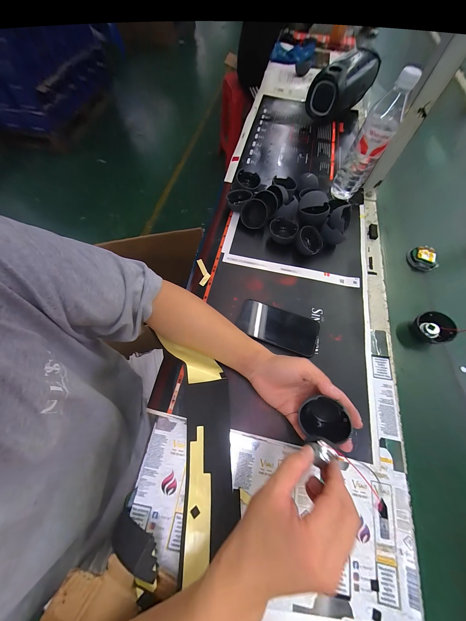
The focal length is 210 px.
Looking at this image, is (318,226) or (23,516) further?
(318,226)

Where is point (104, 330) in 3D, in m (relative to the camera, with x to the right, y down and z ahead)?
(-0.194, 0.030, 0.322)

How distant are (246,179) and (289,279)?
29.5 centimetres

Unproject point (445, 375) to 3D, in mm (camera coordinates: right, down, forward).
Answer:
(392, 119, 393)

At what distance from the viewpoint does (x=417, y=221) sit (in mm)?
570

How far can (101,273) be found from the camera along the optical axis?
279mm

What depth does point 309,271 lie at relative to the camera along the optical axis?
45.5 centimetres

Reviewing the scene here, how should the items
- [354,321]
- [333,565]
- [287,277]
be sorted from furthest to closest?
[287,277]
[354,321]
[333,565]

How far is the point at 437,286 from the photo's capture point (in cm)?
46.8

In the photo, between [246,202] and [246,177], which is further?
[246,177]

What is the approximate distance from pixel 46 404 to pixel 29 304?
99mm

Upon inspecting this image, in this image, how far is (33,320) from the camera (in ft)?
0.702

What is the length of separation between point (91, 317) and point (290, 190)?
1.626ft

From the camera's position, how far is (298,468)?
0.213 m

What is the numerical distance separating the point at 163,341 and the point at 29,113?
7.393 ft

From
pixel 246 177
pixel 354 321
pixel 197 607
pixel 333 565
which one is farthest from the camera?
pixel 246 177

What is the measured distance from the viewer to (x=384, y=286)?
449 millimetres

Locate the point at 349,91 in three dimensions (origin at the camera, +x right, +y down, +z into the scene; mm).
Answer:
(354, -668, 647)

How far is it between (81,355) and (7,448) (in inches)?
5.61

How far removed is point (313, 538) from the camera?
6.70 inches

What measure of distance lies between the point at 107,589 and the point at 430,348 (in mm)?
601

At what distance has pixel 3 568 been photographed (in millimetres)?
183

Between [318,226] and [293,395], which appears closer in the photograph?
[293,395]
